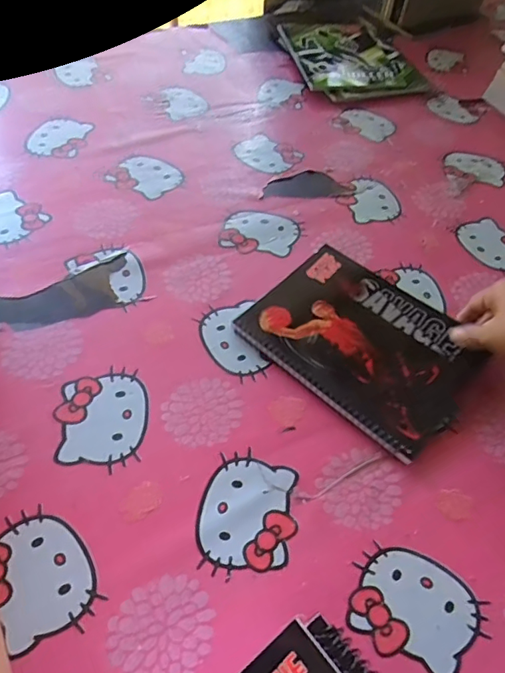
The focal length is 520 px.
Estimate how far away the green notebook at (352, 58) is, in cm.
80.6
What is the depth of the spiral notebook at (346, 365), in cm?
48.1
